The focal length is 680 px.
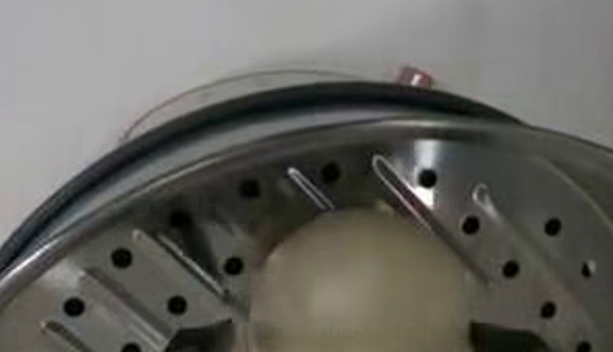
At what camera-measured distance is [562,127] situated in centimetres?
40.3

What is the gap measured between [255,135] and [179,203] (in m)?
0.06

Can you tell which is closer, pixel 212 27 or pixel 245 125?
pixel 245 125

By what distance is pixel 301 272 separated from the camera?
9.28 inches

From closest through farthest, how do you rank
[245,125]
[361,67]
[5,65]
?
[245,125] → [5,65] → [361,67]

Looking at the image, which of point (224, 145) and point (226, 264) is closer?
point (224, 145)

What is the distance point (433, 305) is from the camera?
0.769 ft

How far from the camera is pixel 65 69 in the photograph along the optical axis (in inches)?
13.53

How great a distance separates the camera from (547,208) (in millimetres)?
246

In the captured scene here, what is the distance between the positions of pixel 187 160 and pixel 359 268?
0.09 metres

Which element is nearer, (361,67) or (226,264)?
(226,264)

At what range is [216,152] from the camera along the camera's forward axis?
0.17 m

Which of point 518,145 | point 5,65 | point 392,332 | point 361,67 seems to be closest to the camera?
point 518,145

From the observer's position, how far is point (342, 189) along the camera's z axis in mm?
232

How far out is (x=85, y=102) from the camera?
0.35 m

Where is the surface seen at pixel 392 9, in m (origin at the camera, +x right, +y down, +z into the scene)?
(0.047, -0.091, 0.368)

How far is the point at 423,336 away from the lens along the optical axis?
0.756 ft

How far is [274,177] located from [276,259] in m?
0.04

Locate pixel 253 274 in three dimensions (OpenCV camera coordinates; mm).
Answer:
(-18, 33, 227)

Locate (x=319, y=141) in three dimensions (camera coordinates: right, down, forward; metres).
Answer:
(0.003, -0.008, 0.160)

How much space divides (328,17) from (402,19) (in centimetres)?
4.2

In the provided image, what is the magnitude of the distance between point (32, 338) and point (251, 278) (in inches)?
2.91
